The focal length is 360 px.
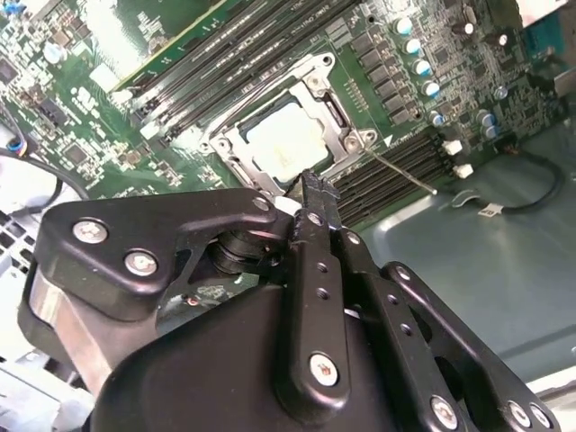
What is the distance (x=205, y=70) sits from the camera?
20.8 cm

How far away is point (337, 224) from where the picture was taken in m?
0.134

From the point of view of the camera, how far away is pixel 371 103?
8.81 inches

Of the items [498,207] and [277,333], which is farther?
[498,207]

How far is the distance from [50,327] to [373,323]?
7.2 cm

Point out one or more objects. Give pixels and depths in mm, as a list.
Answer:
- cpu (283, 144): 227 mm
- thin metal lever (420, 184): 251 mm

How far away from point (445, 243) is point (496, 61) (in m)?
0.114

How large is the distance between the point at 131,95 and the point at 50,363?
18.5cm

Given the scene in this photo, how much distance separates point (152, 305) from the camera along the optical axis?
0.226 feet

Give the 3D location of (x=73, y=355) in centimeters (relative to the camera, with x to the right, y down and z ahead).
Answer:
(-4.1, 2.7, 6.7)

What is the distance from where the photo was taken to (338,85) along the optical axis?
0.217 metres

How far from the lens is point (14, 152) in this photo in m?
0.222

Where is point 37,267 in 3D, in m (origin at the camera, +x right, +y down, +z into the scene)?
(-0.049, 0.010, 0.069)

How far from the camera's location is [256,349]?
0.068m

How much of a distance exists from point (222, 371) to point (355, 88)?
19.6 centimetres

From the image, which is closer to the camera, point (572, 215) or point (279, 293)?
point (279, 293)

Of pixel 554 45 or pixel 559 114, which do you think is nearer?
pixel 554 45

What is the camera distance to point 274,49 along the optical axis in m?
0.205
